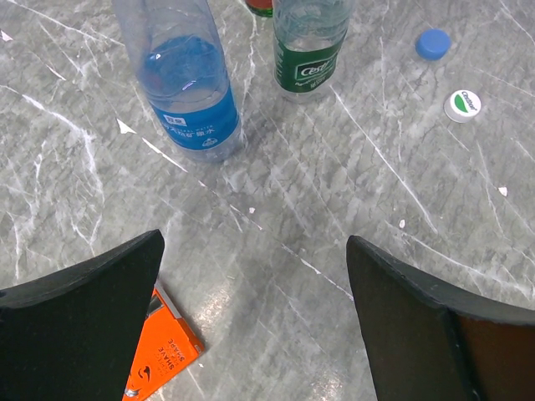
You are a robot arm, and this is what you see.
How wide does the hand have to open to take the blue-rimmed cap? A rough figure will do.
~3cm
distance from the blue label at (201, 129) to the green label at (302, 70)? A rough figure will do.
~10cm
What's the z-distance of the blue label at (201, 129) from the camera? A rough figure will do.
~25cm
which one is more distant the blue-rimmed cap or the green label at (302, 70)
The blue-rimmed cap
